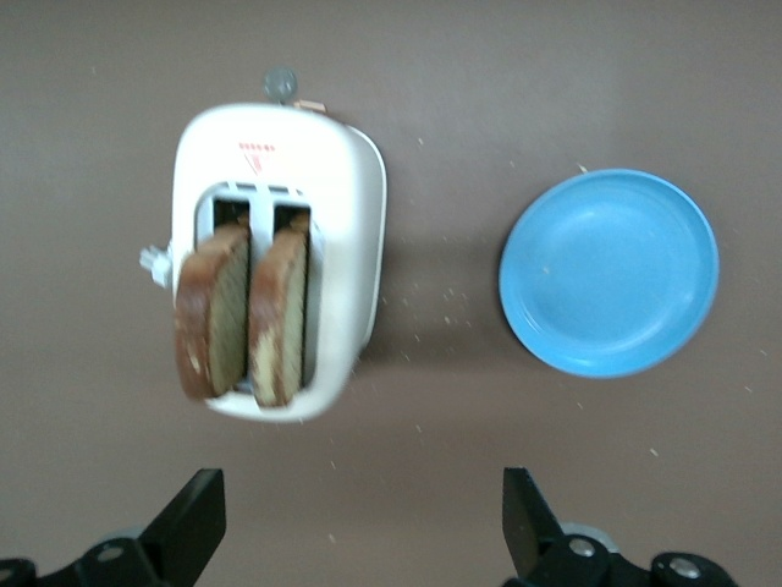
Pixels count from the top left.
**how far left right up down to get on the bread slice @ (210, 306)
(a) 93 millimeters to the left, then 49 millimeters up (b) 93 millimeters to the right, then 49 millimeters up (c) 93 millimeters to the left, then 49 millimeters down (d) 93 millimeters to the right, then 49 millimeters down**
(a) 93 millimeters to the left, then 49 millimeters up

**Distance of the blue plate @ (609, 265) from the lens?
(a) 229 millimeters (b) 457 millimeters**
(b) 457 millimeters

**What distance along the pointing axis separates the jaws from the bread slice @ (210, 306)?
(a) 104 millimeters (b) 62 millimeters (c) 37 millimeters**
(a) 104 millimeters

**From what the wrist cam shows, up or down to be dead-on the blue plate @ (609, 265)?
(a) up (b) down**
(a) up

**Which side of the fingers is the blue plate @ (609, 265) on, and how far over?
(a) 217 millimeters to the left (b) 217 millimeters to the right**
(b) 217 millimeters to the right

